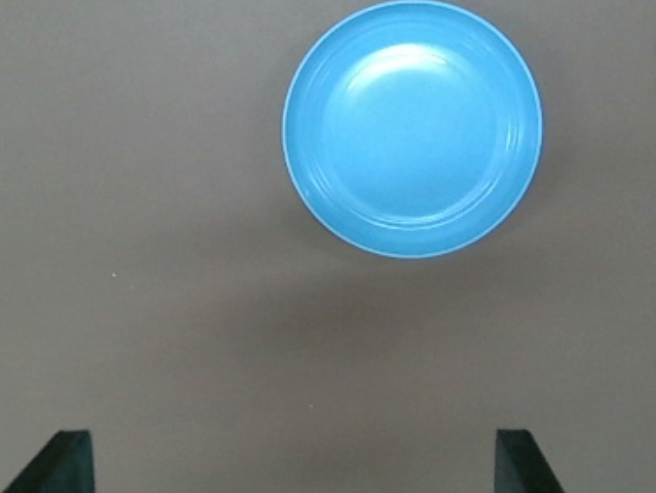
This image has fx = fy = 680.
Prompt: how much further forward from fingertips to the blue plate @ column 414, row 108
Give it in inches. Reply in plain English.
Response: The fingertips would draw level with the blue plate @ column 414, row 108 after a forward move of 15 in.

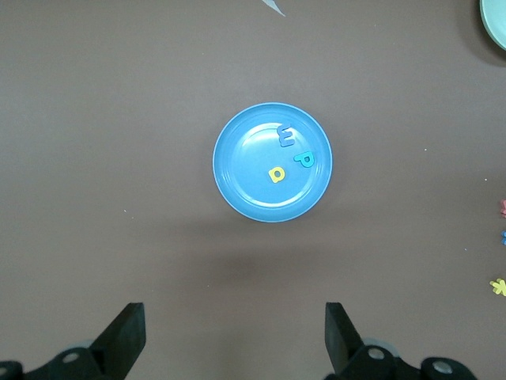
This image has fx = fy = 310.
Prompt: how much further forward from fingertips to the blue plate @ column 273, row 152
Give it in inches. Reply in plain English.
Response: The fingertips would draw level with the blue plate @ column 273, row 152 after a forward move of 15 in.

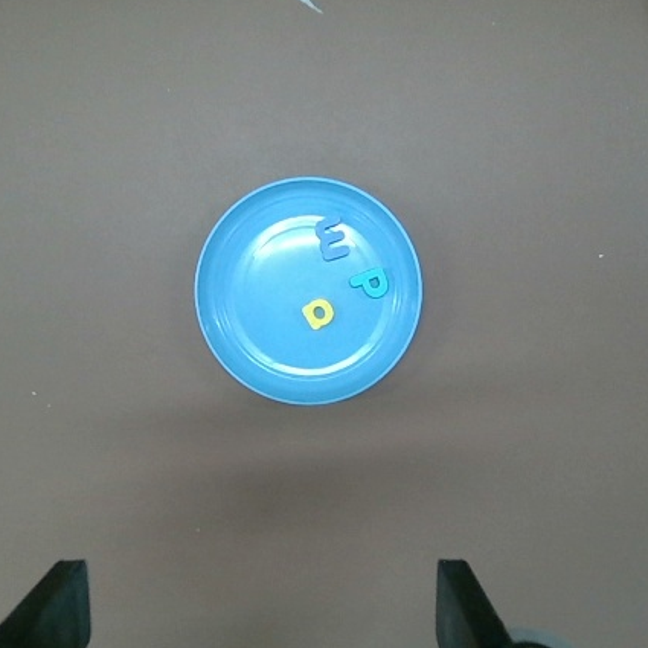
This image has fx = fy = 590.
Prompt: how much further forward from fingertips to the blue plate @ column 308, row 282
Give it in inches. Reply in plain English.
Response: The fingertips would draw level with the blue plate @ column 308, row 282 after a forward move of 15 in.

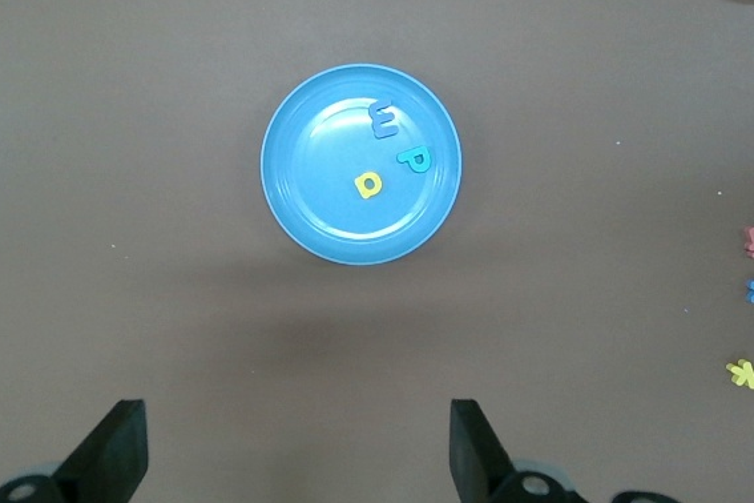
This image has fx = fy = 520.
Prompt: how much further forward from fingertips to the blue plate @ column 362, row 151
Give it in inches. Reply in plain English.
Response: The fingertips would draw level with the blue plate @ column 362, row 151 after a forward move of 15 in.

